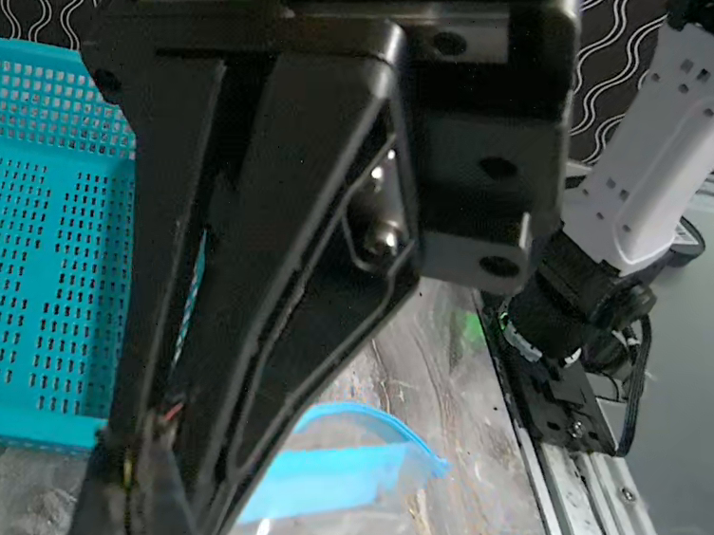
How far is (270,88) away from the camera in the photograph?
116 mm

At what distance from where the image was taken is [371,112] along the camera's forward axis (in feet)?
0.372

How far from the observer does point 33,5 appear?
704 millimetres

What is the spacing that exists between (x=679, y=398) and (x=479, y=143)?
66.9cm

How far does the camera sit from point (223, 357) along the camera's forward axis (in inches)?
4.38

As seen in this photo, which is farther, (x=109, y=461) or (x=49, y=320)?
(x=49, y=320)

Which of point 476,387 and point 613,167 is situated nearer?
point 613,167

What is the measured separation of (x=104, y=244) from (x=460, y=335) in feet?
1.124

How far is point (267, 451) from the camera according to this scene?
0.131m

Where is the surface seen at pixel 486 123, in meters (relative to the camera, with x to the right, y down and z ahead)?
(0.023, -0.027, 0.136)

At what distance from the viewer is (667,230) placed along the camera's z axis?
0.555m

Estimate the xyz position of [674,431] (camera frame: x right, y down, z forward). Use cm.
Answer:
(25.2, 12.0, 72.0)

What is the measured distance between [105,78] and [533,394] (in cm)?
57.2

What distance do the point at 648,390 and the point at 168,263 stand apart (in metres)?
0.690

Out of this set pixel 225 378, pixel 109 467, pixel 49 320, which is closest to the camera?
pixel 109 467

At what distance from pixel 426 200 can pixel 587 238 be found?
0.444 meters

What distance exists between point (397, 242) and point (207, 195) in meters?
0.046

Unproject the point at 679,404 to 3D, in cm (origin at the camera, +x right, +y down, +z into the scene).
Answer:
(26.8, 10.2, 74.7)

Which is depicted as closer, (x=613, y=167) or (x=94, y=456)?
(x=94, y=456)

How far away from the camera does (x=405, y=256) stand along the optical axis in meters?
0.156

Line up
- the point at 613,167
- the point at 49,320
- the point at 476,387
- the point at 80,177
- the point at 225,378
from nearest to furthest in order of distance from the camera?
the point at 225,378
the point at 49,320
the point at 613,167
the point at 80,177
the point at 476,387

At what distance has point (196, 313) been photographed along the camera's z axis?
0.373 feet

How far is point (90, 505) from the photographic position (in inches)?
3.14
